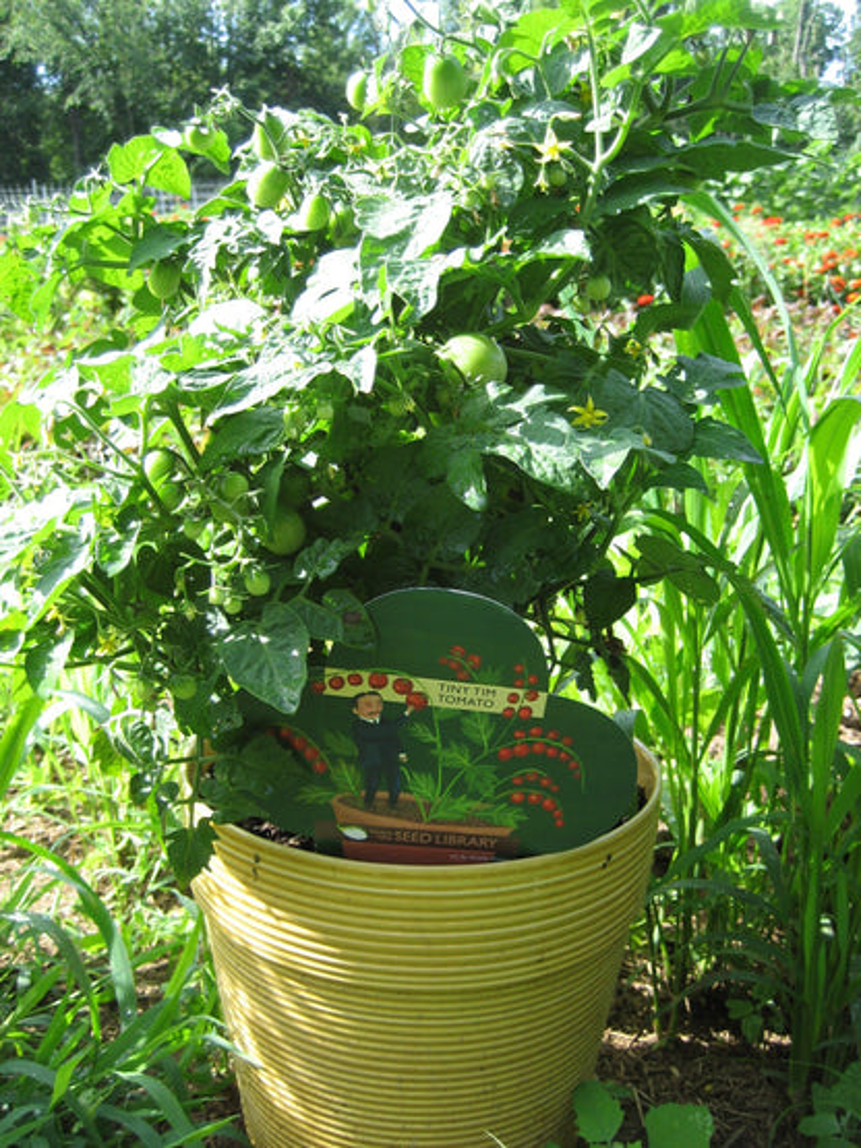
Of the spot at pixel 791,536 and the green plastic sign seen at 448,743, which one is farther from the camera?
[A] the green plastic sign seen at 448,743
[B] the spot at pixel 791,536
[B] the spot at pixel 791,536
Where along the depth axis is the tomato leaf seen at 268,656, counting from the camera?
[A] 9.0 cm
[B] 81.4 cm
[C] 39.1 cm
[D] 18.8 cm
[B] 81.4 cm
Find the depth of the yellow ceramic pot.
[A] 282.6 cm
[B] 88.7 cm
[C] 158.4 cm
[B] 88.7 cm
How much distance separates the camera from the spot at pixel 330,675?
[A] 133.4 cm
[B] 89.5 cm
[B] 89.5 cm
